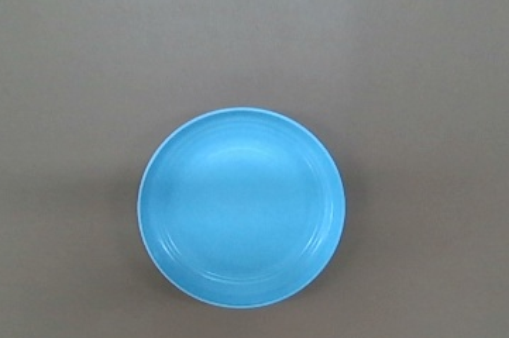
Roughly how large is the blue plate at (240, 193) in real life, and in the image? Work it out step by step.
Physical span ≈ 19.6 cm
Edges: (138, 207), (344, 207)
Span in the image = 344 - 138 = 206 px
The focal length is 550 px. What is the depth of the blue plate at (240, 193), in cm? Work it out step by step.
Depth = focal length × physical span / span in the image = 550 × 19.6 / 206 = 52.3 cm
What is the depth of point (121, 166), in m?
0.533
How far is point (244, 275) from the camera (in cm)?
55.2
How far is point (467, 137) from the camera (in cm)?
53.9
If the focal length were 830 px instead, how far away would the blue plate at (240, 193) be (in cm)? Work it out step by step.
Depth = focal length × physical span / span in the image = 830 × 19.6 / 206 = 79.0 cm
